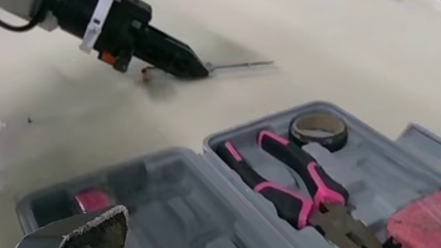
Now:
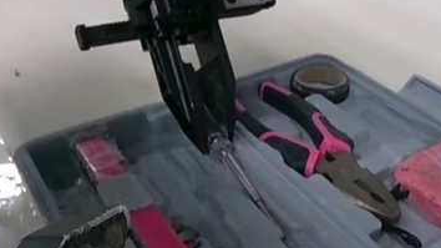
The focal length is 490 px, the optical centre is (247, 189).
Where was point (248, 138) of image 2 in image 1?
[243, 190]
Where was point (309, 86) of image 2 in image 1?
[307, 134]
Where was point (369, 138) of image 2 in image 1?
[364, 189]
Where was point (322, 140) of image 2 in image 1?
[316, 190]
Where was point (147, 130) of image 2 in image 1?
[146, 179]
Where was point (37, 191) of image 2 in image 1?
hidden
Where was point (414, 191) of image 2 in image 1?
[406, 244]
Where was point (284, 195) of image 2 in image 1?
out of view
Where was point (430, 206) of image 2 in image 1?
out of view
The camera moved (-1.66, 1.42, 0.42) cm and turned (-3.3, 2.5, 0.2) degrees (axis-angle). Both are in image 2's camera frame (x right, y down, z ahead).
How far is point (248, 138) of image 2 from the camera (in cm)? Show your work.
Match in image 1: (243, 190)
Lens distortion: small
With the camera's turn undone = (243, 190) rotated by (3.3, -2.5, -0.2) degrees = (222, 162)
Parallax in x = 222 − 248 = -26 px
Pixels from centre = 222 − 247 = -25 px
Depth = (focal length × move right − pixels from centre × move ahead) ÷ parallax = (490 × (-1.66) − (-25) × 0.42) ÷ (-26) = (-813.4 − (-10.5)) ÷ (-26) = -802.9 ÷ (-26) = 30.9 cm
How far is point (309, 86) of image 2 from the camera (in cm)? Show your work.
Match in image 1: (307, 134)
Lens distortion: small
With the camera's turn undone = (307, 134) rotated by (3.3, -2.5, -0.2) degrees = (286, 105)
Parallax in x = 286 − 309 = -23 px
Pixels from centre = 286 − 247 = 39 px
Depth = (focal length × move right − pixels from centre × move ahead) ÷ parallax = (490 × (-1.66) − 39 × 0.42) ÷ (-23) = (-813.4 − 16.38) ÷ (-23) = -829.78 ÷ (-23) = 36.1 cm
